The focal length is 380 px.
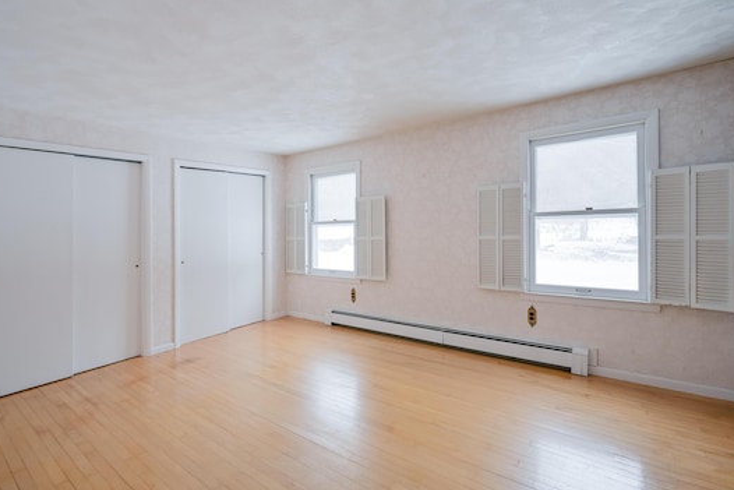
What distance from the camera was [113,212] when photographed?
3.89 m

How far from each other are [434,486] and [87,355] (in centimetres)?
364

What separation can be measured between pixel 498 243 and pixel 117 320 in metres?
4.18

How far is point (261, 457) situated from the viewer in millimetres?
2342

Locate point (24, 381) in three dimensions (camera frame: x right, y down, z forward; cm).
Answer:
(-315, 125, 326)

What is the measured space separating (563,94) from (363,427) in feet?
11.0

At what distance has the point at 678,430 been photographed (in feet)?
9.01

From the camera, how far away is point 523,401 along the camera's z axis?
315 centimetres

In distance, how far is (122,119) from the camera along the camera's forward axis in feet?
11.9

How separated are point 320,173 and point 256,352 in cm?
268

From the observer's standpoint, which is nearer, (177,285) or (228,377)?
(228,377)

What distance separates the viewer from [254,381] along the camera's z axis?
346 centimetres

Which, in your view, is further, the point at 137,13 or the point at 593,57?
the point at 593,57

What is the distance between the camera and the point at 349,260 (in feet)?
17.8

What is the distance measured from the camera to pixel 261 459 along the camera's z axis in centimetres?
231

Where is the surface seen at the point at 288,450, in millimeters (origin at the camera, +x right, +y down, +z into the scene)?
(-513, 1302, 2420)

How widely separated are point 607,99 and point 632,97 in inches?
6.9

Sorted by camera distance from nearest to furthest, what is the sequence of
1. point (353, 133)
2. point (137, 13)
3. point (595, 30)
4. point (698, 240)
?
point (137, 13) < point (595, 30) < point (698, 240) < point (353, 133)

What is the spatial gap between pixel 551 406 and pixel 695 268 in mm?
1545

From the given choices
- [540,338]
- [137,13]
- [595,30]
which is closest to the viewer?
[137,13]

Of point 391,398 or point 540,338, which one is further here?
point 540,338

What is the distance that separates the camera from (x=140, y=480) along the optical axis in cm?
210

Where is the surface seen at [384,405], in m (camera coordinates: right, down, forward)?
(0.12, 1.26, 3.05)
